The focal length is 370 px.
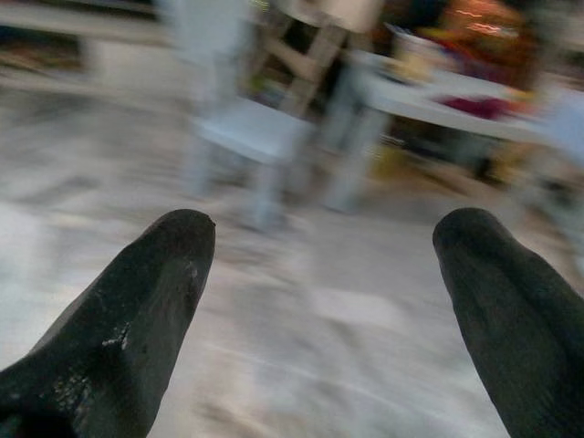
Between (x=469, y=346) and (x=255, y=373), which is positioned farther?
(x=255, y=373)

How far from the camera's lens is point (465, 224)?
0.309ft

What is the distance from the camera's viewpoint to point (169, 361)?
7.8 centimetres

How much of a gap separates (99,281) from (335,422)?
0.904 m

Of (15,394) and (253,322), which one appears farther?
(253,322)

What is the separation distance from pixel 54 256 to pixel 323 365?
761mm

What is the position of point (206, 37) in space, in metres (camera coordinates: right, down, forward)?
(-0.238, -0.496, 1.021)

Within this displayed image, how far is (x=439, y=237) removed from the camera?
0.109m

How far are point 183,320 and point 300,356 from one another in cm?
90.1

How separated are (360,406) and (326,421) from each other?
0.093 m

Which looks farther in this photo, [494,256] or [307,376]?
[307,376]

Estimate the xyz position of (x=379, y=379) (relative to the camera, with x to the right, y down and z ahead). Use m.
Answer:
(0.218, 0.407, 0.925)

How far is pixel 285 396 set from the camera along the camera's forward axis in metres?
0.852

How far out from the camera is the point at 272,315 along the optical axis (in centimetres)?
99.0

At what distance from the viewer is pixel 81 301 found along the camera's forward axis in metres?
0.066

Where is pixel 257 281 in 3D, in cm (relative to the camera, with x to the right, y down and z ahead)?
(-9.9, 18.7, 106.3)

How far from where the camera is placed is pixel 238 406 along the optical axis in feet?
2.690

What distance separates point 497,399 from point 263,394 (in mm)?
857

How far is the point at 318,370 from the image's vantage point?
2.981 ft

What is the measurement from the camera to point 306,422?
0.827m

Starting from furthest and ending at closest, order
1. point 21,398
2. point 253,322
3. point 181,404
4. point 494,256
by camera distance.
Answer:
point 253,322 > point 181,404 > point 494,256 > point 21,398

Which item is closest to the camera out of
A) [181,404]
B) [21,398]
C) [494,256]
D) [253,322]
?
[21,398]

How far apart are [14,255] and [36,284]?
0.381ft
